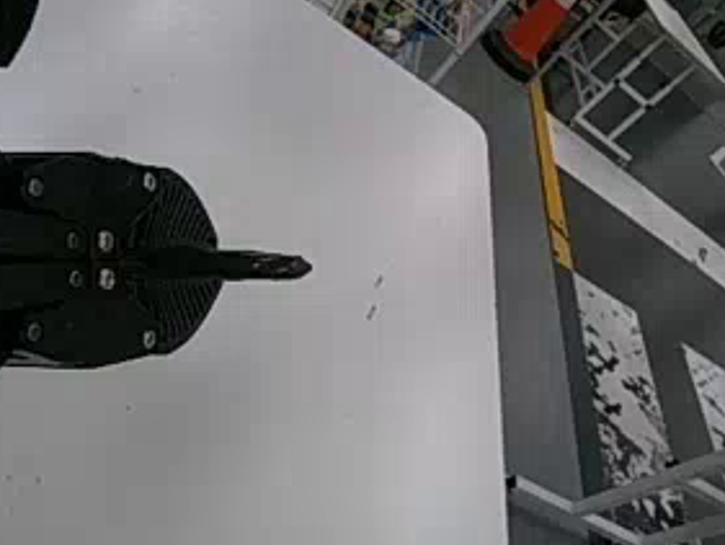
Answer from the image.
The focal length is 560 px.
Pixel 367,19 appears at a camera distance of 141.9 cm.
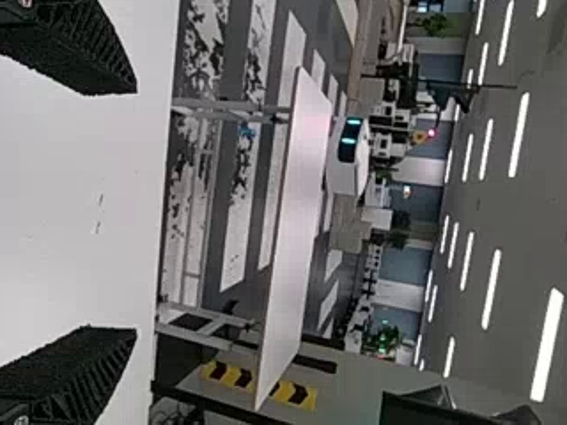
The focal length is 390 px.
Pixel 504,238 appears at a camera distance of 570.9 cm.
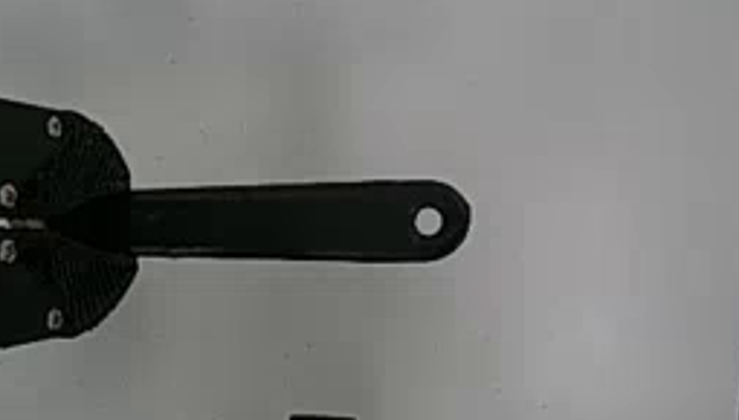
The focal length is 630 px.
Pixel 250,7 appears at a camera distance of 26.8 cm.
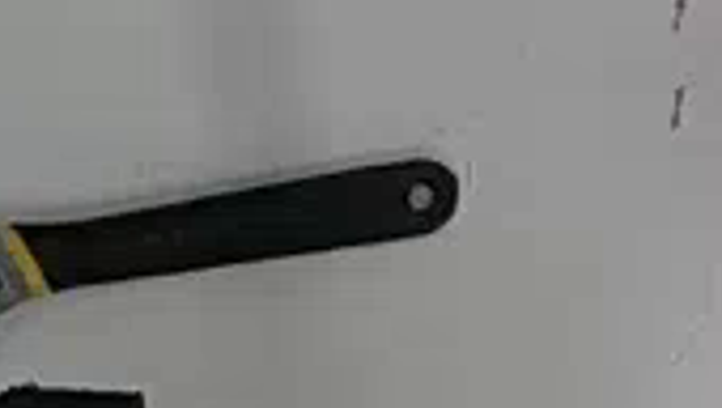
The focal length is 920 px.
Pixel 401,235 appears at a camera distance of 30.5 cm.
